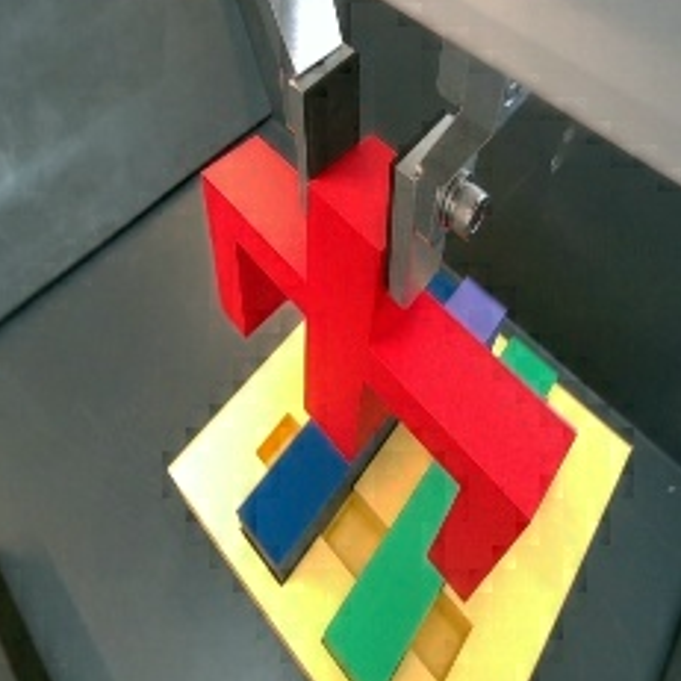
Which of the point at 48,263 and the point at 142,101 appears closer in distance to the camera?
the point at 48,263

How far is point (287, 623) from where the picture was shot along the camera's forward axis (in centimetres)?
27.2

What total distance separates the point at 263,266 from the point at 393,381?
6.8 centimetres

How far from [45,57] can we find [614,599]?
0.60m

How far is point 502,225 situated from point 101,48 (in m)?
0.42

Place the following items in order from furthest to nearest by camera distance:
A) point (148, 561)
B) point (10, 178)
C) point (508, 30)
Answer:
1. point (10, 178)
2. point (148, 561)
3. point (508, 30)

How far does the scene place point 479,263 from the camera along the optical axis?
0.44 m

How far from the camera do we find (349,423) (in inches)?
7.55

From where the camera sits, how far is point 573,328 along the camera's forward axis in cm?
39.3

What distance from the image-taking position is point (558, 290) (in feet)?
1.27

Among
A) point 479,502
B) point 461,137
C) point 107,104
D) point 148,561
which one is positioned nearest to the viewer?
point 461,137

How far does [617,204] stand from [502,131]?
9.7 cm

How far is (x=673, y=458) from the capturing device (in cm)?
37.6

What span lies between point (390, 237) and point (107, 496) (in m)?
0.32

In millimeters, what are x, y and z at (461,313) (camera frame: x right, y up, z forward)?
(74, 12, 279)

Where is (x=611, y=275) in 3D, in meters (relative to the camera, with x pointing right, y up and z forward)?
(0.209, 0.038, 0.350)

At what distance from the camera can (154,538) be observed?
0.34 meters

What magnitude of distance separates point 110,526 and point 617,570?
381mm

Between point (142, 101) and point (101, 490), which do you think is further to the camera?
point (142, 101)

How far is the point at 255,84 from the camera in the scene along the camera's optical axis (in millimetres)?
545

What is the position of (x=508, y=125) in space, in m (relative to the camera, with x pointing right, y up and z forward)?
(0.135, 0.129, 0.364)

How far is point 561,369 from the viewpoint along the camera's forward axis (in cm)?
41.4

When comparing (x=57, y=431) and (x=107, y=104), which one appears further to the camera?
(x=107, y=104)
